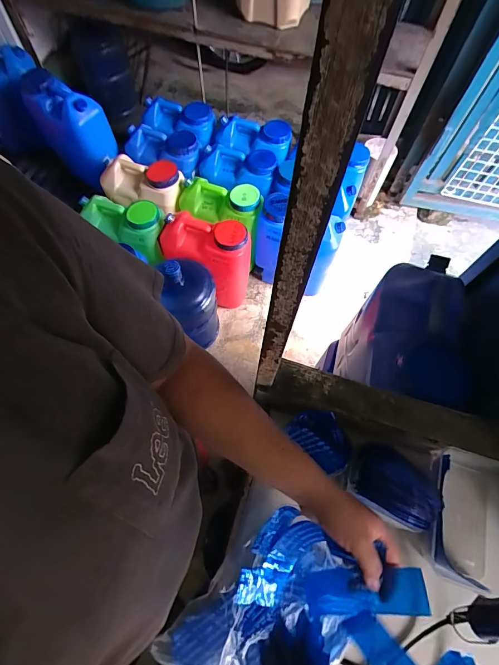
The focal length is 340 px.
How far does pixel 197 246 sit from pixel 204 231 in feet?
0.20

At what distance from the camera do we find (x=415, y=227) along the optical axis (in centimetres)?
179.9

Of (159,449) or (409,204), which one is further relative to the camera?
(409,204)

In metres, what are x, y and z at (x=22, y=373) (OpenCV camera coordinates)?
(-0.124, 0.022, 0.188)

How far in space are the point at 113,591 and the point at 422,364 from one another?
1.844 ft

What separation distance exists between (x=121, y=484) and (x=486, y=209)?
81.79 inches

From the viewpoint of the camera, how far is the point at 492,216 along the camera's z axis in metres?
1.77

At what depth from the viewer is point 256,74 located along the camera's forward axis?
207.3cm

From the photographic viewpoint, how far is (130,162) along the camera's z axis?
1314mm

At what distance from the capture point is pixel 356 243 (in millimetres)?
1708

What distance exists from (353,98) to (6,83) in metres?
1.75

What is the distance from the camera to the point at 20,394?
187 mm

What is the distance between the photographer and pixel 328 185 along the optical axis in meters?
0.17

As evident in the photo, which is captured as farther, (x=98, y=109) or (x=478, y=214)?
(x=478, y=214)

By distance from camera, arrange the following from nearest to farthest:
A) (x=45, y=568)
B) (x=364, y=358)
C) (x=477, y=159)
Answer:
(x=45, y=568), (x=364, y=358), (x=477, y=159)

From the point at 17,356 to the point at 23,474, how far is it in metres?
0.06

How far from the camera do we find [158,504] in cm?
25.9

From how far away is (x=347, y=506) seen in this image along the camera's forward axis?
1.165 feet

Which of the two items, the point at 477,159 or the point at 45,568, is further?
the point at 477,159

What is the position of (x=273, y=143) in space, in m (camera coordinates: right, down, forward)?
(0.097, -0.776, 1.411)

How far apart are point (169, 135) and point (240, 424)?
4.845ft

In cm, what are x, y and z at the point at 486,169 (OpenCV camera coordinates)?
(104.0, -71.5, 150.9)

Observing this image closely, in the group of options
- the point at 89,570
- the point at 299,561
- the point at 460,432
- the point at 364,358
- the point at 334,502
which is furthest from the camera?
the point at 364,358
